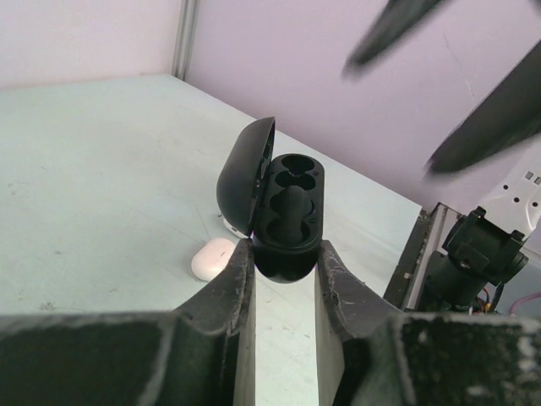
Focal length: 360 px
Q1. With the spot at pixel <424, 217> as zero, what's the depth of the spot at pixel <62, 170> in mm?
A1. -196

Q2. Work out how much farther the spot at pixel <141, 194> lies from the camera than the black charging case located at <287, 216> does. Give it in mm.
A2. 393

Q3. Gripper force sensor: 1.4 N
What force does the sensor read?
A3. 1.4 N

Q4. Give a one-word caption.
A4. Grasping

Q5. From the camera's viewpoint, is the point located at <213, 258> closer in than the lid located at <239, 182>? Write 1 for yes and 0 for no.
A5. 0

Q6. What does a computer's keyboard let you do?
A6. Type in text and commands

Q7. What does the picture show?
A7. A gripper holds a small open black case above a pale tabletop, with some black equipment off to the right.

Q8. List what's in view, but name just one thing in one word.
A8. Table

